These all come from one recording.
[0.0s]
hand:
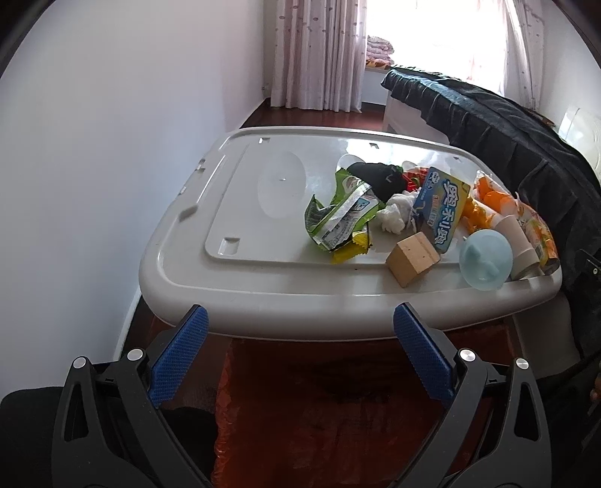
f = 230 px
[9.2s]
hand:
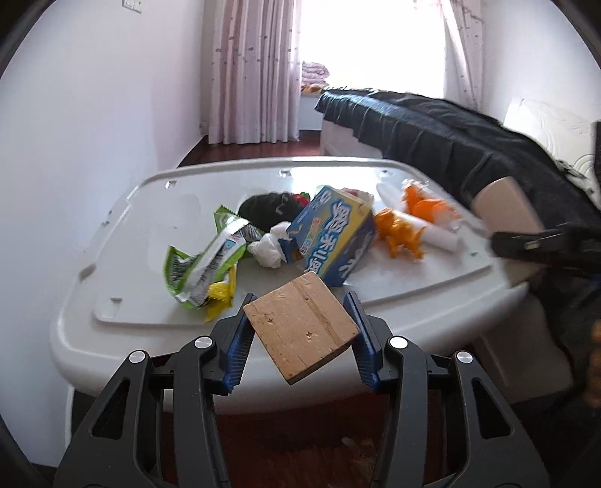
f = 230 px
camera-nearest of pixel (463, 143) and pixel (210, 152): Pixel (463, 143).
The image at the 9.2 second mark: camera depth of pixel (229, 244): 7.3 inches.
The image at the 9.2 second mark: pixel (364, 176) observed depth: 17.6 inches.
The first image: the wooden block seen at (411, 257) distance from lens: 7.3 inches.
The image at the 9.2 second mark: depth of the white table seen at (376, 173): 18.4 inches.
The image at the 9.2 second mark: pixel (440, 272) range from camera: 9.3 inches.
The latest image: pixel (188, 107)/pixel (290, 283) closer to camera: Pixel (290, 283).
